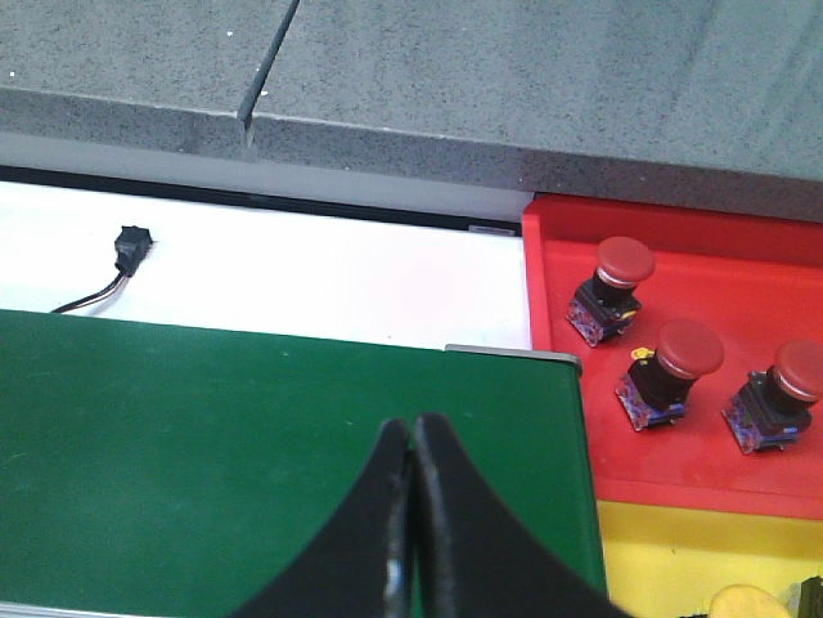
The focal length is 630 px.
1. Horizontal direction for moving the red tray at (743, 276) to the small black connector at (133, 243)? (left/right)
left
2. Which side is the yellow tray at (670, 556) on compared to the small black connector at (133, 243) in the image, right or left?
right
3. When the yellow tray at (670, 556) is moved to the red tray at (743, 276), is the motion up or down in the image?
up
4. Which way, left or right, should the small black connector at (133, 243) be dragged across the image to reach the red button at (689, 348)?
right
5. To land on the small black connector at (133, 243), should the red button at (689, 348) move up or down on screen?
up
